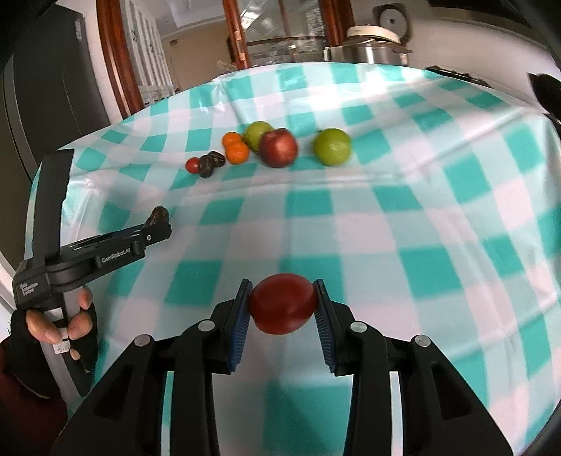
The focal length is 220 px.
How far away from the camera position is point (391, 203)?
236 mm

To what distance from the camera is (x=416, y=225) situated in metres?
0.204

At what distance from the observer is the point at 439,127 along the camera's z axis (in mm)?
214

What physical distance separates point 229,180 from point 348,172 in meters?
0.190

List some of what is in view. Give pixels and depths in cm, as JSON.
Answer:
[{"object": "red fruit", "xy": [282, 303], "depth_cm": 10.0}]

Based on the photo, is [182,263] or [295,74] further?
[295,74]

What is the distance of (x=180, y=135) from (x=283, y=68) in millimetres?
271

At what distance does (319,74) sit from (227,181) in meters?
0.295

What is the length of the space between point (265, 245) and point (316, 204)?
8.3 cm

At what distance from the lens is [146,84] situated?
4.120ft

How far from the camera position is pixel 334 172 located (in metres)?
0.307

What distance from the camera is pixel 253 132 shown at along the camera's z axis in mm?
356

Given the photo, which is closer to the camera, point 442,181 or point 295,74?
point 442,181

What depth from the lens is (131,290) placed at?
19.8 cm

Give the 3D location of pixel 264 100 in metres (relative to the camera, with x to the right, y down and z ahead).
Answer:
(-0.037, -0.274, 0.385)

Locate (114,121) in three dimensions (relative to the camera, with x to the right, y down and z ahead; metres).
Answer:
(-1.013, -0.672, 0.877)

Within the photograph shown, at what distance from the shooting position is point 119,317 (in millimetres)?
172

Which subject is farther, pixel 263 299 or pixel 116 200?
pixel 116 200
